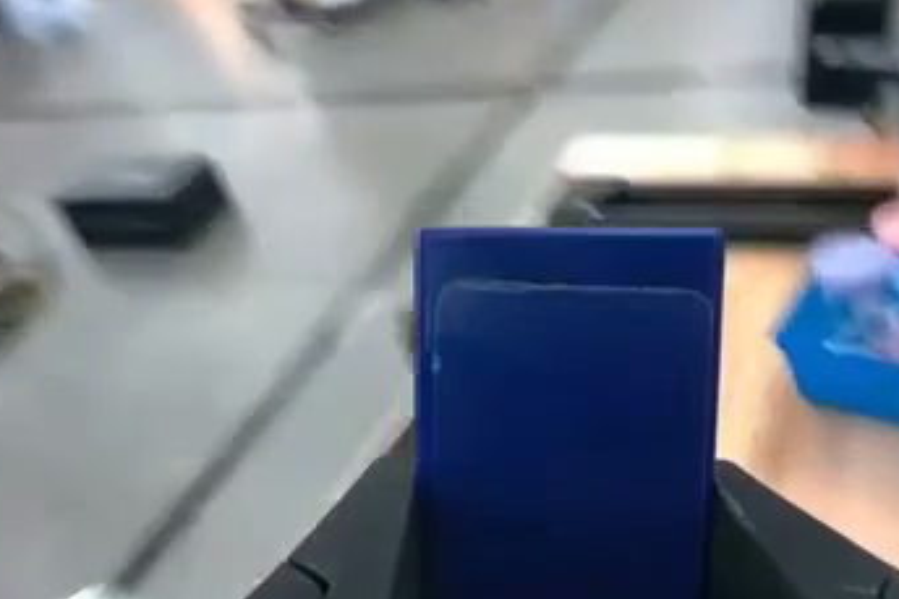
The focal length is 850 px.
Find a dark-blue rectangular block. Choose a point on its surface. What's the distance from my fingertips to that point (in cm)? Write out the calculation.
Where the fingertips would meet: pixel (590, 499), depth ≈ 11.0 cm
Dark-blue rectangular block: pixel (565, 315), depth ≈ 9.3 cm
Ahead = object depth - fingertip depth = 9.3 - 11.0 = -1.7 cm
Right of the fingertips ≈ -0.4 cm
Down from the fingertips ≈ -2.3 cm
Total distance = sqrt(ahead^2 + right^2 + down^2) = sqrt((-1.7)^2 + (-0.4)^2 + (-2.3)^2) = 2.9 cm
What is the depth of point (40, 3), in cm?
483.2
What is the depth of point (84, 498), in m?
1.98
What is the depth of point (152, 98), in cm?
406.7
